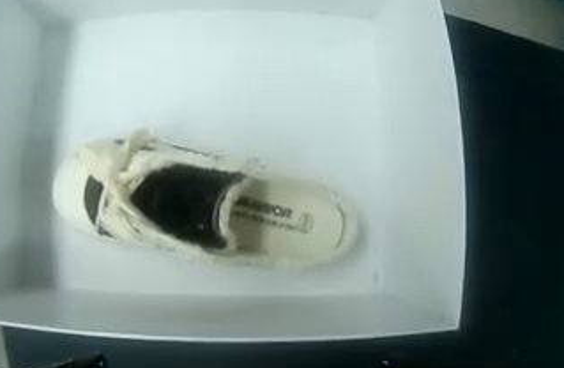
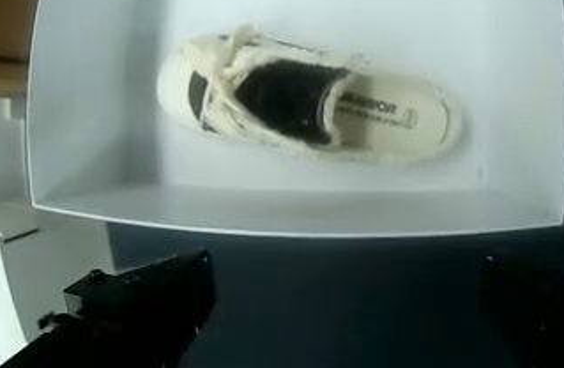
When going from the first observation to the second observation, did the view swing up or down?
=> down
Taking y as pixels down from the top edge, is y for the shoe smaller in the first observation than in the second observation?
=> no
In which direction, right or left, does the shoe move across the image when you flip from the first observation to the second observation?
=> right
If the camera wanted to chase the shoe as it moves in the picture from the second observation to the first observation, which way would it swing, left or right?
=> left
